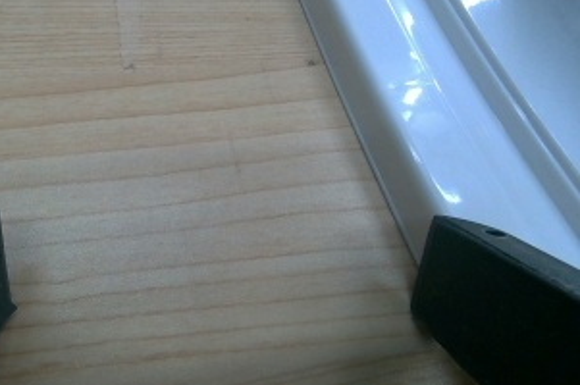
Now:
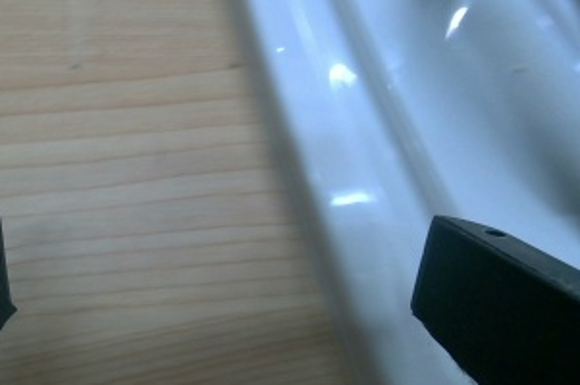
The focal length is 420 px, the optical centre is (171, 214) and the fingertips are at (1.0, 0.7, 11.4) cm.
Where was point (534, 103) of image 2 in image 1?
out of view
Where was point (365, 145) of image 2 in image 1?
[481, 154]
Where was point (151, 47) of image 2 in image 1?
[214, 43]
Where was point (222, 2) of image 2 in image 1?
out of view
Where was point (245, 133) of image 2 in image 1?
[334, 139]
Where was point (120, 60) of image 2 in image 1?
[180, 59]
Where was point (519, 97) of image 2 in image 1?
out of view
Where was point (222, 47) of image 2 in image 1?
[296, 42]
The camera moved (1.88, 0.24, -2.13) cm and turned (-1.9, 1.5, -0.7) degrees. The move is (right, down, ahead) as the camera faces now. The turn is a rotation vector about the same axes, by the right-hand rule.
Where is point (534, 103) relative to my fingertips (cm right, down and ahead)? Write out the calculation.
In image 1: out of view, so can't triangulate
Estimated depth ≈ 14.9 cm
Right of the camera = (x - centre x) × depth / focal length = (534 - 171) × 14.9 / 420 = 12.9 cm
Down from the camera = (y - centre y) × depth / focal length = (103 - 214) × 14.9 / 420 = -3.9 cm
From the fingertips = (right, down, depth) - fingertips = (12.9, -3.9, 14.9) - (1.0, 0.7, 11.4) = (11.9, -4.6, 3.5) cm
Between the fingers? no
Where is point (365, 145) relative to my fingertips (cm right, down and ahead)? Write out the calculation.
In image 1: (481, 154)
Lens distortion: small
Without the rotation = (481, 154) rotated by (1.9, -1.5, 0.7) degrees = (467, 145)
Parallax in x = 467 - 365 = 102 px
Pixels from centre = 467 - 171 = 296 px
Depth = (focal length × move right - pixels from centre × move ahead) / parallax = (420 × 1.88 - 296 × (-2.13)) / 102 = (789.6 - (-630.48)) / 102 = 1420.08 / 102 = 13.9 cm
Right of the camera = (x - centre x) × depth / focal length = (365 - 171) × 13.9 / 420 = 6.4 cm
Down from the camera = (y - centre y) × depth / focal length = (145 - 214) × 13.9 / 420 = -2.3 cm
From the fingertips = (right, down, depth) - fingertips = (6.4, -2.3, 13.9) - (1.0, 0.7, 11.4) = (5.4, -3.0, 2.5) cm
Between the fingers? no
